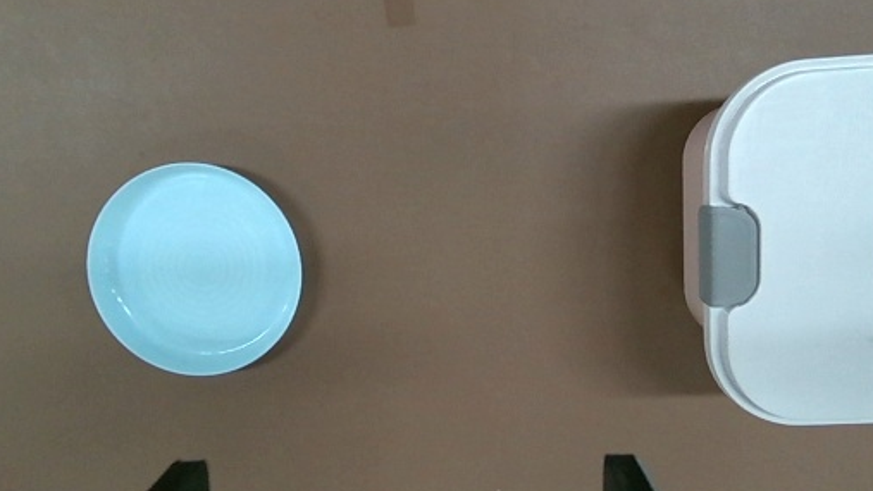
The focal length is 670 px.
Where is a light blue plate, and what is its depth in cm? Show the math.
Location: (193, 250)
Edges: (88, 269), (300, 269)
Size in the image = 300 - 88 = 212 px
Real size: about 18.7 cm
Depth = focal length * real size / size in the image = 670 * 18.7 / 212 = 59.1 cm
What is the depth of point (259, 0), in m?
0.556
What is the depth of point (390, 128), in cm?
56.8
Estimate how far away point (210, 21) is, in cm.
56.0
